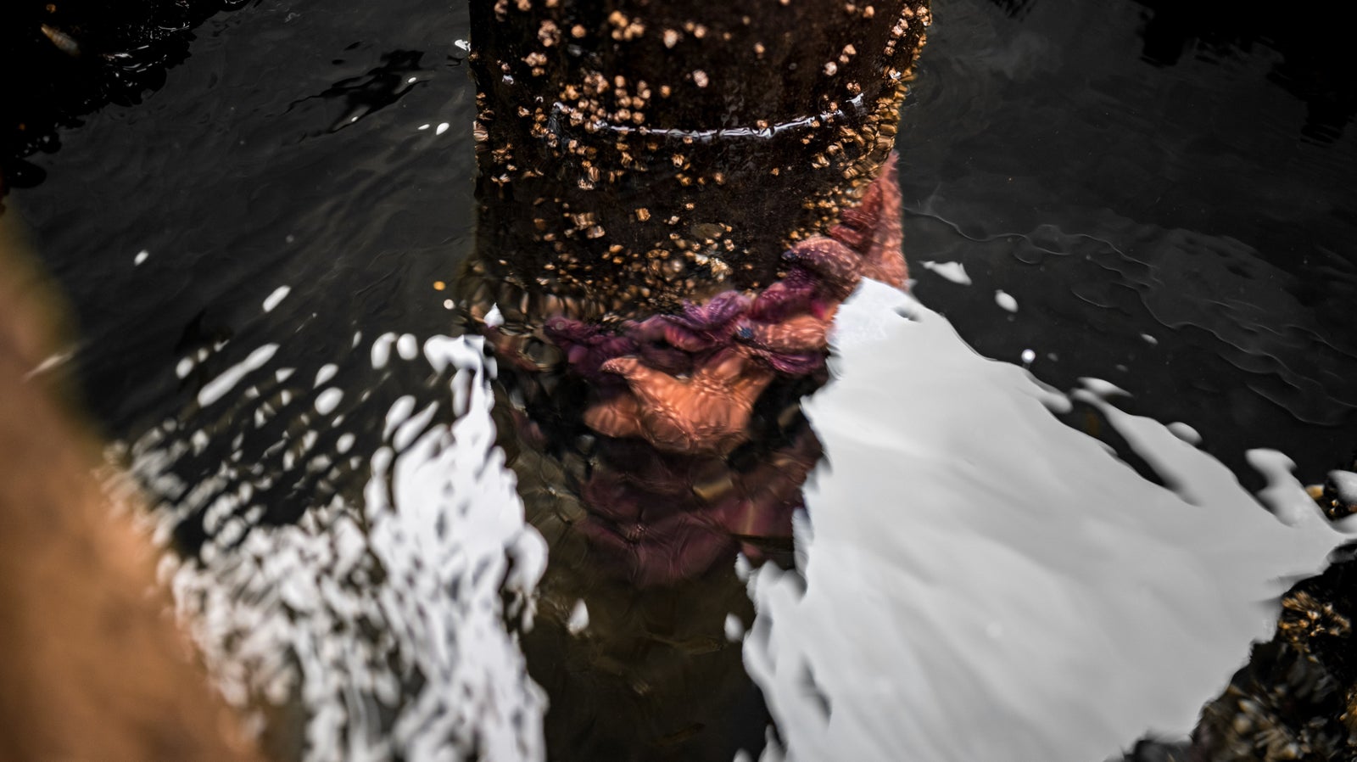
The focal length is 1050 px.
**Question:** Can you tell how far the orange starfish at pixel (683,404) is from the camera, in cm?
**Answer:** 88.8cm.

